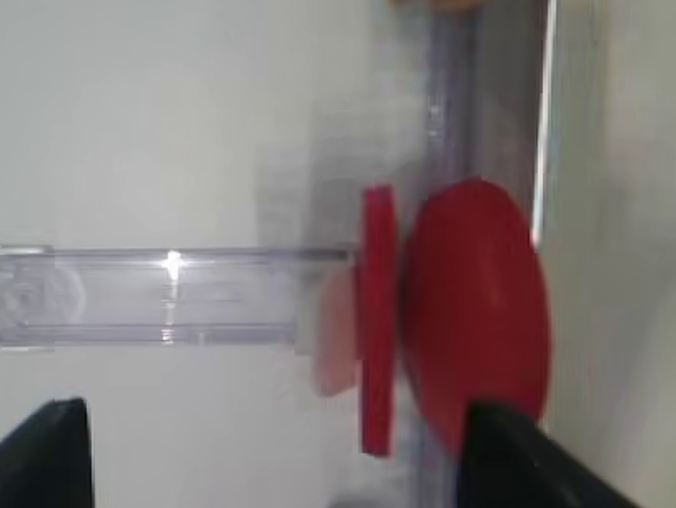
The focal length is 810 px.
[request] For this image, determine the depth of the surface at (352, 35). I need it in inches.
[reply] Roughly 10.8 inches.
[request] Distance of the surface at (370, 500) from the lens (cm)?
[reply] Approximately 30.5 centimeters.
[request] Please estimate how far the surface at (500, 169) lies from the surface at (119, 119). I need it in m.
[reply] Estimated: 0.132 meters.
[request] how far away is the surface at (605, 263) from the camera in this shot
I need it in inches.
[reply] It's 11.3 inches away.
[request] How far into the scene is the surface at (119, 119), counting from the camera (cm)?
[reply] The surface at (119, 119) sits about 27.9 centimeters away.
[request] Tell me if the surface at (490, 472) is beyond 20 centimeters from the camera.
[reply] No
